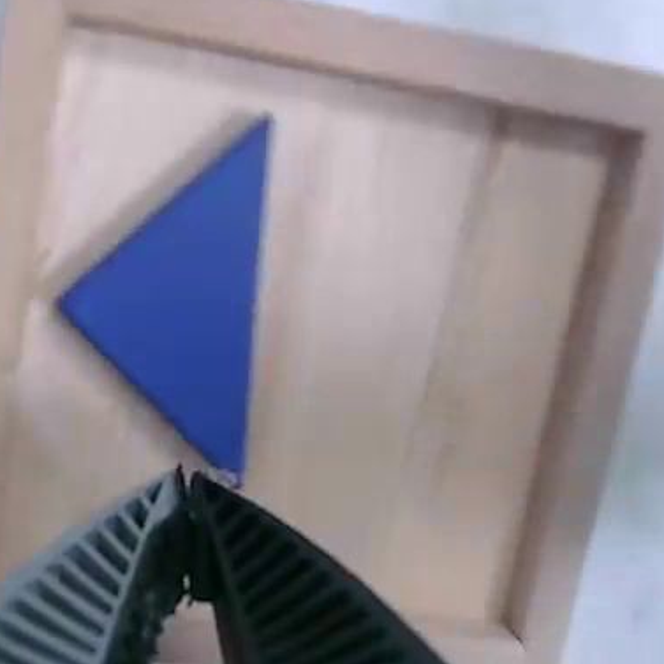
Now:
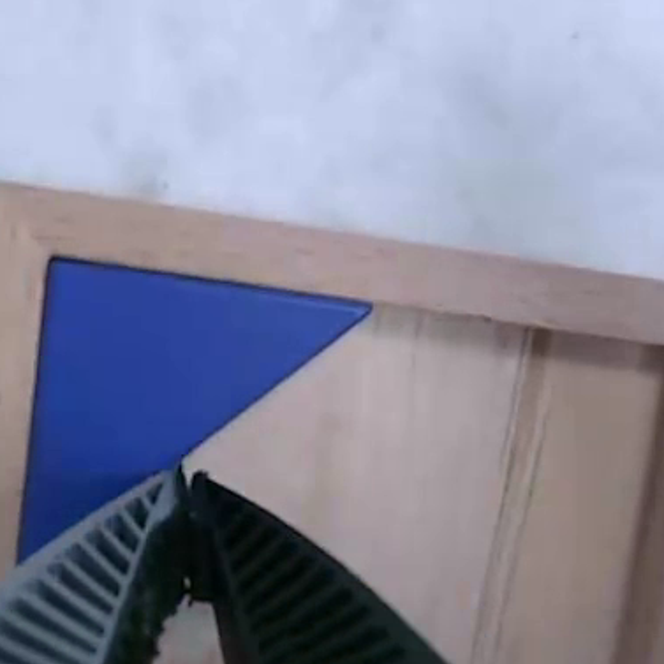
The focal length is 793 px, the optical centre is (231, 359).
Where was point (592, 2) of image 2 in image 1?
out of view
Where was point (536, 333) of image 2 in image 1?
[500, 112]
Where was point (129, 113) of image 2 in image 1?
out of view
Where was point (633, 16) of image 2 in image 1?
out of view
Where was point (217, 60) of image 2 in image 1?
out of view
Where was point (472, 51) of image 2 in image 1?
out of view
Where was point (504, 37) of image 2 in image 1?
out of view
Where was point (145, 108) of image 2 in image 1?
out of view
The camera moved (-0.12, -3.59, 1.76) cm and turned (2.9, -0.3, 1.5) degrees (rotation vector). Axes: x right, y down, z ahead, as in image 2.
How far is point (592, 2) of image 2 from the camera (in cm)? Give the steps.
In image 1: out of view, so can't triangulate
Estimated depth ≈ 12.9 cm
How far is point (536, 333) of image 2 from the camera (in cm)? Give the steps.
In image 1: (500, 112)
Lens distortion: small
With the camera's turn undone = (500, 112) rotated by (-2.9, 0.3, -1.5) degrees = (495, 148)
Shift in y = 148 - 333 = -185 px
Pixels from centre = 148 - 359 = -211 px
Depth = (focal length · move down - pixels from centre · move ahead) / shift = (793 · (-3.59) - (-211) · 1.76) / (-185) = (-2846.87 - (-371.36)) / (-185) = -2475.51 / (-185) = 13.4 cm
